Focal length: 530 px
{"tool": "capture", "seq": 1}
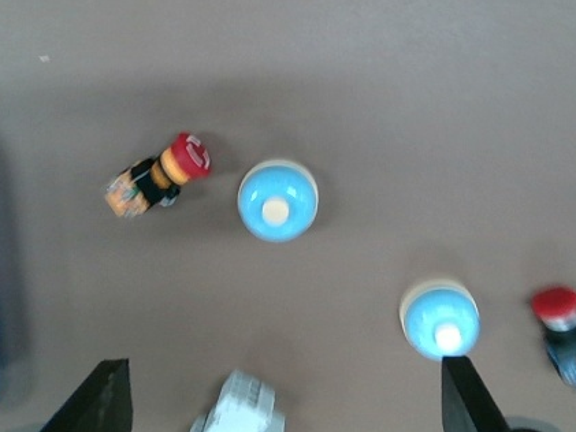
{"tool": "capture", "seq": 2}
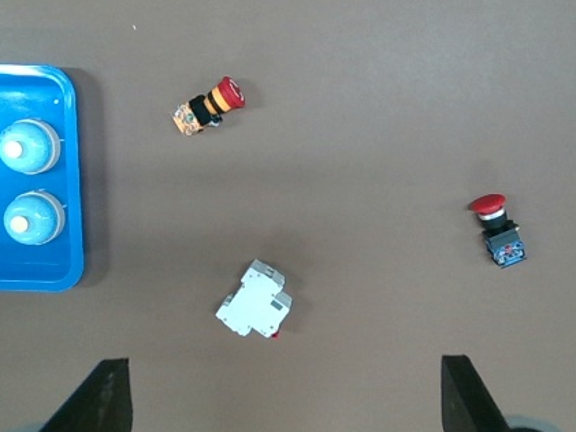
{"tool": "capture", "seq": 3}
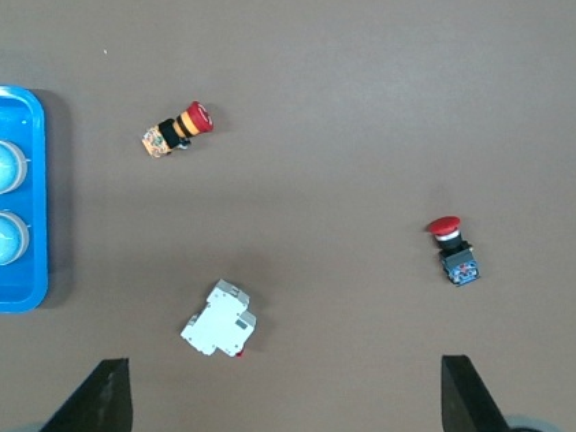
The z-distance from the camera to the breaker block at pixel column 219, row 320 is 0.633 meters.
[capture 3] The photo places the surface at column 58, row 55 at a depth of 0.623 meters.
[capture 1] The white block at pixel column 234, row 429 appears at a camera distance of 0.455 meters.
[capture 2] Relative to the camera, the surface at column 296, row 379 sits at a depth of 0.673 meters.
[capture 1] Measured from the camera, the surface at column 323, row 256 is 0.445 meters away.
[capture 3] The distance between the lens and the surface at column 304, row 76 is 0.617 meters.
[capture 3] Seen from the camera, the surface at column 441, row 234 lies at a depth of 0.614 meters.
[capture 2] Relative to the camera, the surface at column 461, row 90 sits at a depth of 0.577 meters.
